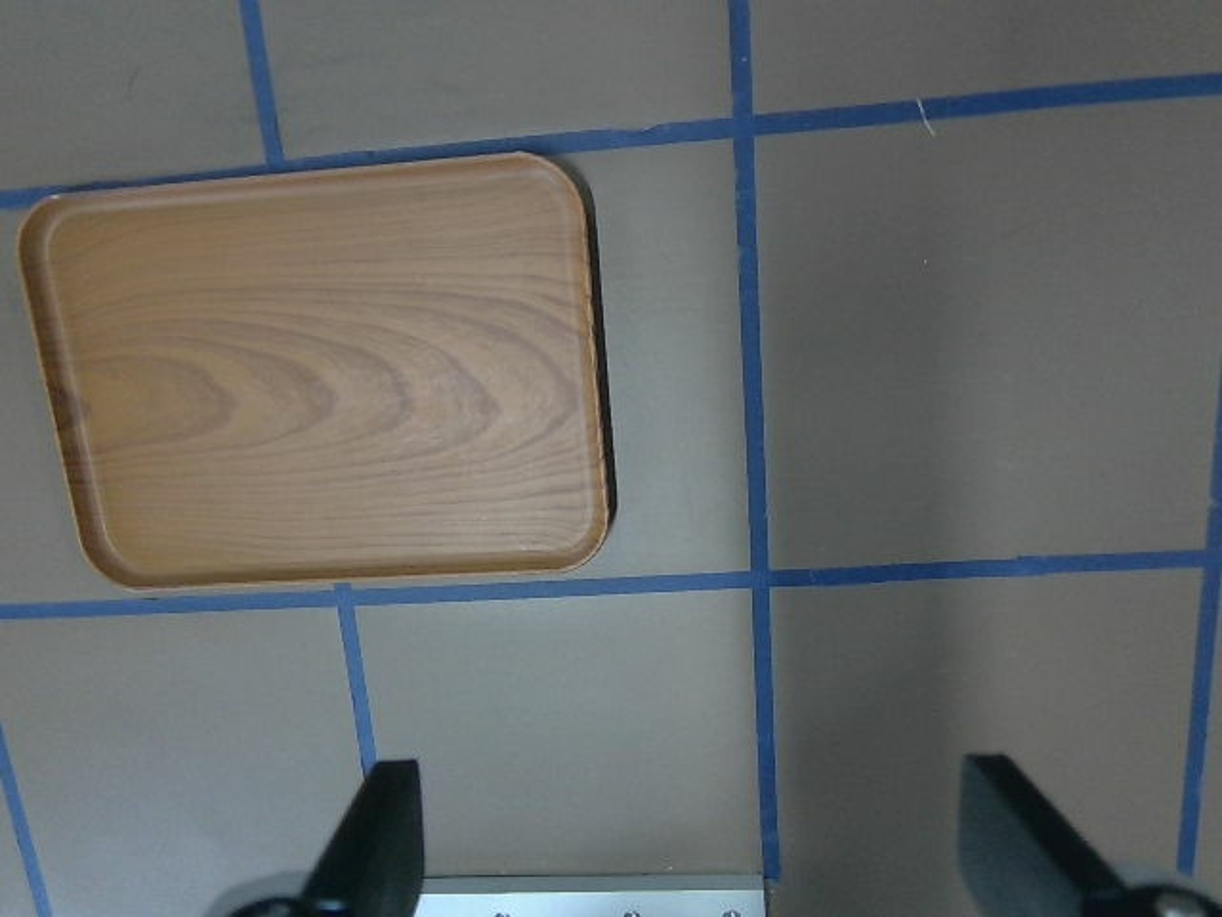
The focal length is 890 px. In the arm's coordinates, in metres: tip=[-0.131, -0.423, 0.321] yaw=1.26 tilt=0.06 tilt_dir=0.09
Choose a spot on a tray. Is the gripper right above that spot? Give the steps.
Tray: pixel (316, 373)
Spot straight below the gripper: (629, 468)
Error right in the picture ~ -0.164 m
Error up in the picture ~ 0.056 m
Picture right, in the arm's axes = (cos(yaw), sin(yaw)) = (cos(1.26), sin(1.26)) = (0.306, 0.952)
Picture up, in the arm's axes = (-sin(yaw), cos(yaw)) = (-0.952, 0.306)
Move = error right * picture right + error up * picture up = -0.164 * (0.306, 0.952) + 0.056 * (-0.952, 0.306) = (-0.103, -0.139) m
New position = tip + move = (-0.131, -0.423) + (-0.103, -0.139) = (-0.234, -0.562) m
Length of the move = sqrt((-0.103)**2 + (-0.139)**2) = 0.173 m
Lined up (within 0.02 m)? 0.173 >= 0.02, so no
